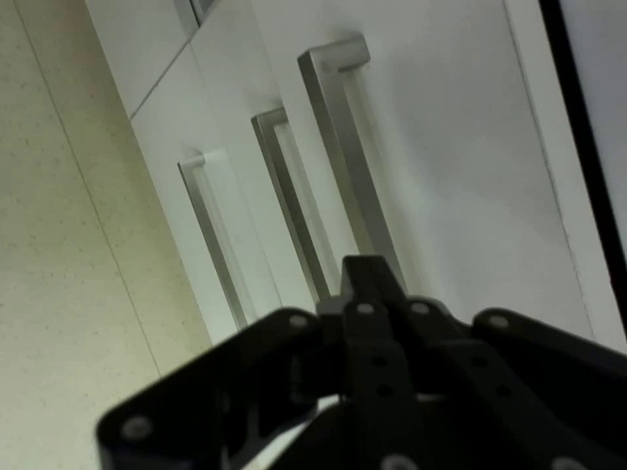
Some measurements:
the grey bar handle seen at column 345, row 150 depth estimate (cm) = 28.7
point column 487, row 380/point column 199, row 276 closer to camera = point column 487, row 380
